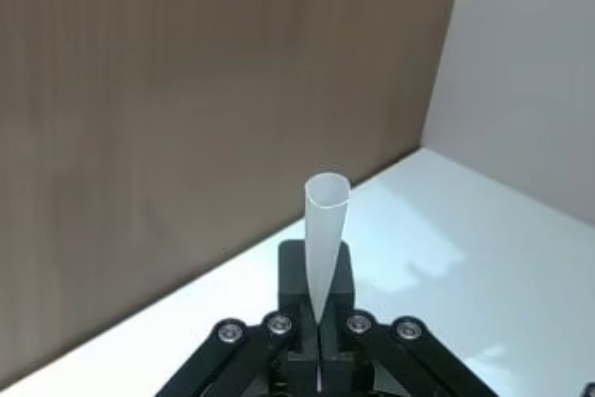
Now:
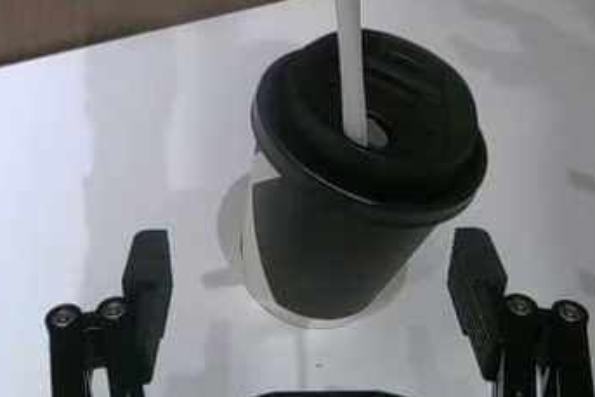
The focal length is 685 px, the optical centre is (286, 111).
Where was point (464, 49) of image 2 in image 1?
hidden
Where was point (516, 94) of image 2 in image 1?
hidden
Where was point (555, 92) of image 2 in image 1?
hidden
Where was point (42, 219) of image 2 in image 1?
out of view
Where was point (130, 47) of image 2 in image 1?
out of view
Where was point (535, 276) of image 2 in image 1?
out of view
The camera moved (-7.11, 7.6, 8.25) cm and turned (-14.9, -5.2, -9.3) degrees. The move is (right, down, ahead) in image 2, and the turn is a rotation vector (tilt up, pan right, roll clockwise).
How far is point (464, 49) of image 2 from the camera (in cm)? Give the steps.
Match in image 1: hidden, so can't triangulate
Estimated depth ≈ 51.9 cm
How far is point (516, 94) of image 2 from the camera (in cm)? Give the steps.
Match in image 1: hidden, so can't triangulate
Estimated depth ≈ 49.2 cm
